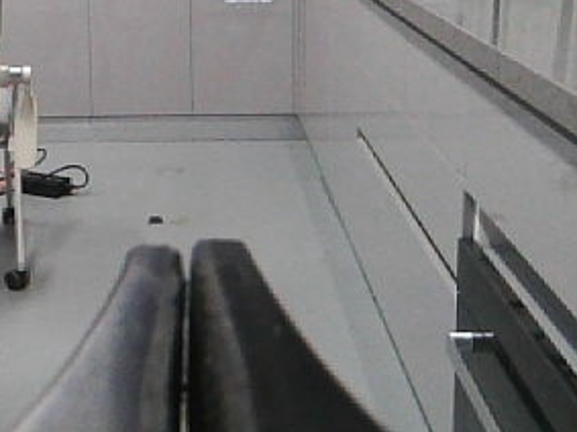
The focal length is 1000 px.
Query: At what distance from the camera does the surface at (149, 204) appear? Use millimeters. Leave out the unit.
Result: 3292
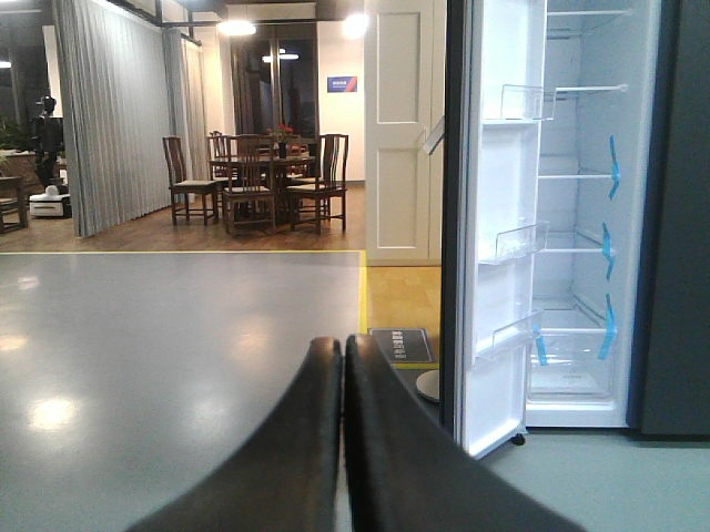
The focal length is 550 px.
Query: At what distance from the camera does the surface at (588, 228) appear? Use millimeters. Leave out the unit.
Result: 2061
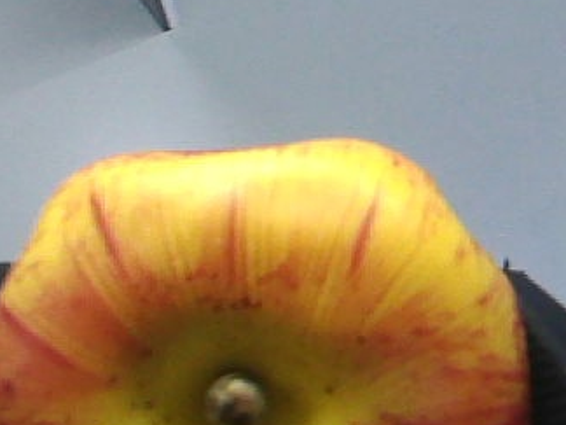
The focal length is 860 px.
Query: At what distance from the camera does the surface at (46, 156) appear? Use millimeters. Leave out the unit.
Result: 1494
